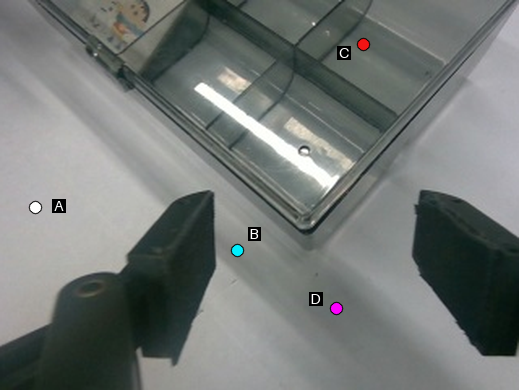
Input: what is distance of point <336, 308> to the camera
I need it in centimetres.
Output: 13.6 cm
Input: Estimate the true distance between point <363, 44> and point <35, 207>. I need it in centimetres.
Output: 17.9 cm
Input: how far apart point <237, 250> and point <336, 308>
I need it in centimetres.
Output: 4.6 cm
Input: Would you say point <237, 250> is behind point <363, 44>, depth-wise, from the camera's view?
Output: no
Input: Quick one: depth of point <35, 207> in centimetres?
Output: 17.3 cm
